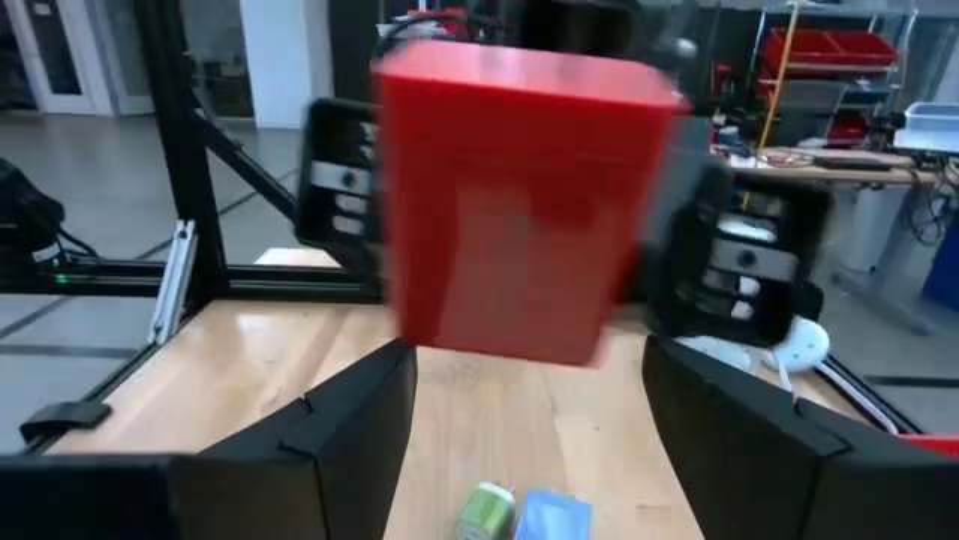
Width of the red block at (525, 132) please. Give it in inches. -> around 1.7 in
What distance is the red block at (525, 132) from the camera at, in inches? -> around 3.0 in
